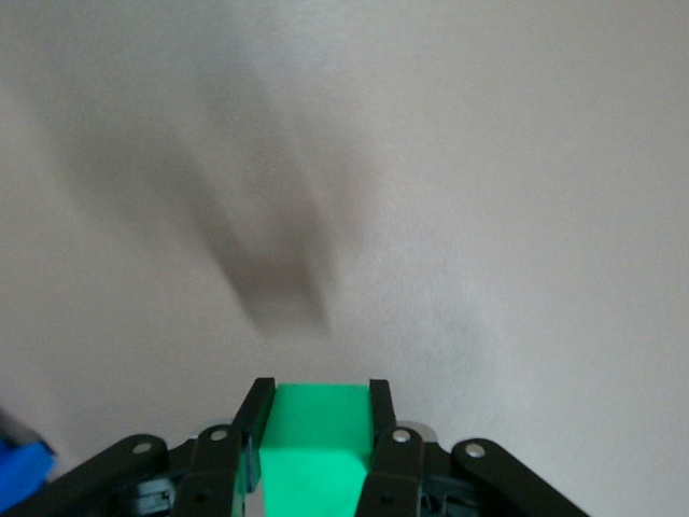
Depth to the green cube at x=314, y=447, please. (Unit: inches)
5.0in.
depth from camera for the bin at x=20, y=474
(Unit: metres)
Around 0.215m.
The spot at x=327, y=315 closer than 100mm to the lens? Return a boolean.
false
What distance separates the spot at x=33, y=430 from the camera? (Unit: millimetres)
The depth is 237mm.
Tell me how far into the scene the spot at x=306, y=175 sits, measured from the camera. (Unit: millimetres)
It's 192mm away.
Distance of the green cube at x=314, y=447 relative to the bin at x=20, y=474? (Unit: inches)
Around 7.4in, point to point.
